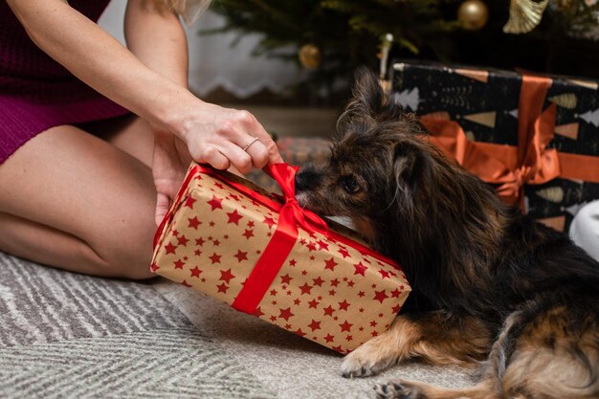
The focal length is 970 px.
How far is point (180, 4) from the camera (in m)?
1.37
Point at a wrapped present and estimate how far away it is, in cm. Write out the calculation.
Position in the image: (276, 259)
Edge pixels: (170, 210), (394, 317)
Apparent size = √((394 - 170)² + (317 - 210)²) = 248 px
Real size ≈ 27.0 cm
Distance from the camera = focal length · real size / apparent size = 970 · 27.0 / 248 = 105.6 cm
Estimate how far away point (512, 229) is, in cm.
115.3
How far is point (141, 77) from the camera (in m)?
1.14
